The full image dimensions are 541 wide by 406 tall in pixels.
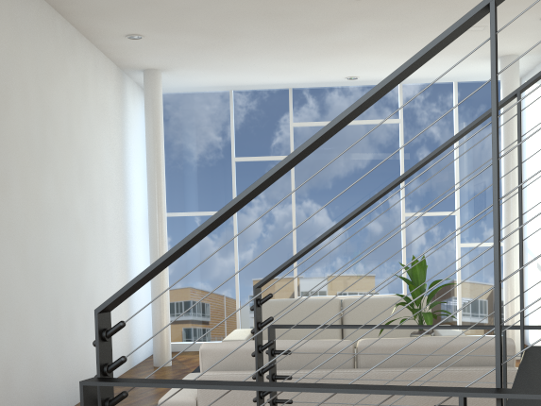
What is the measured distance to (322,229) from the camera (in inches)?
306

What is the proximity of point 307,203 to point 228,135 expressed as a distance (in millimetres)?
963

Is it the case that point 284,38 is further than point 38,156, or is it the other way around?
point 284,38

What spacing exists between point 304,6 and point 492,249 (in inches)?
137

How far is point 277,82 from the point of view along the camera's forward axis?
755 centimetres

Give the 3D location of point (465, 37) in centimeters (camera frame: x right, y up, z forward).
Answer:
(139, 117, 611)

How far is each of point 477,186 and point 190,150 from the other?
105 inches

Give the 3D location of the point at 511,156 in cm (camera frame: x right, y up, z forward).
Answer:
(190, 36, 667)

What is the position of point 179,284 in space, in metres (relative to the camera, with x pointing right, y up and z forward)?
(-0.85, -0.77, 7.82)

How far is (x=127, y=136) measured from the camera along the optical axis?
698 cm

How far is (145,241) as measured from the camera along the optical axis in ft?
24.6

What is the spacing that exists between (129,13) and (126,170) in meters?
1.86

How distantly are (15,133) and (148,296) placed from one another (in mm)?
3394

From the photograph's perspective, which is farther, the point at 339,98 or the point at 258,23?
the point at 339,98

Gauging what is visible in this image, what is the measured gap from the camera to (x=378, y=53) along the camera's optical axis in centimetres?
653

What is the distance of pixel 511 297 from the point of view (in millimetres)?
6621

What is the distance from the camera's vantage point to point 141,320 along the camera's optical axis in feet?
23.5

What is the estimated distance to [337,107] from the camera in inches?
308

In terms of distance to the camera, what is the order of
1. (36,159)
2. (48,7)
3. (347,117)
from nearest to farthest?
1. (347,117)
2. (36,159)
3. (48,7)

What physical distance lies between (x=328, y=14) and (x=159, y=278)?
8.43 ft

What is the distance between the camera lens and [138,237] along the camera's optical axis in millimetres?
7198

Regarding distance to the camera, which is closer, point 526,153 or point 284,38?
point 284,38

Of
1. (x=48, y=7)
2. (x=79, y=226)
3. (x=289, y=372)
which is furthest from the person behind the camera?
(x=79, y=226)
